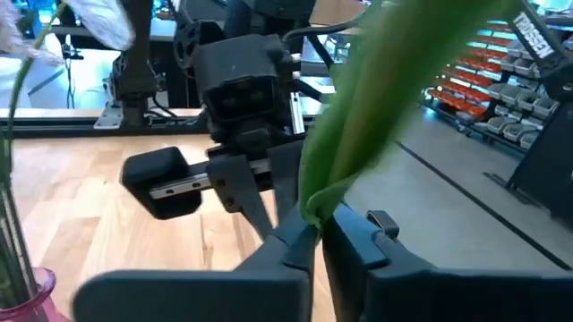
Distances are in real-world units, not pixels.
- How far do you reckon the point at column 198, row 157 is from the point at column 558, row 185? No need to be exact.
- 2.68 metres
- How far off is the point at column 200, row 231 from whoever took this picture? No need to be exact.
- 0.43 metres.
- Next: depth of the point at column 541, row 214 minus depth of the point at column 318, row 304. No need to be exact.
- Something like 1.87 metres.
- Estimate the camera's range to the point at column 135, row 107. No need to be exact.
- It's roughly 0.66 metres from the lens.
